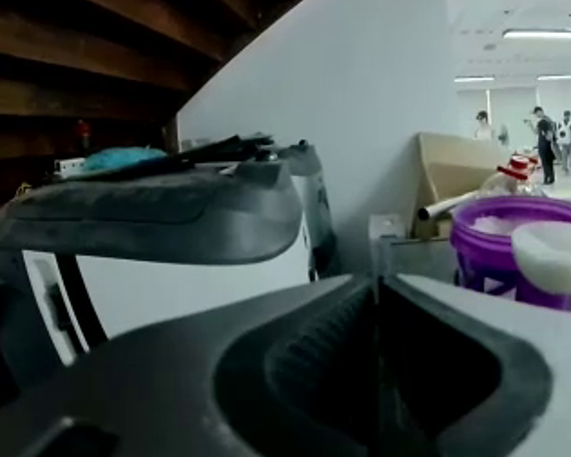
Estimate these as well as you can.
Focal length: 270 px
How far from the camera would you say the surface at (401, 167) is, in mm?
Somewhere near 1398 millimetres.
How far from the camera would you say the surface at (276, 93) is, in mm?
Somewhere near 1428 millimetres.
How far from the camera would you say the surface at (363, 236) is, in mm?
Somewhere near 1586 millimetres.
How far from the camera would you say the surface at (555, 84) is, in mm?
Somewhere near 2727 millimetres.
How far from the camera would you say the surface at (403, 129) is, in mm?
Somewhere near 1321 millimetres.
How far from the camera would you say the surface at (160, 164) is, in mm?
Somewhere near 462 millimetres.
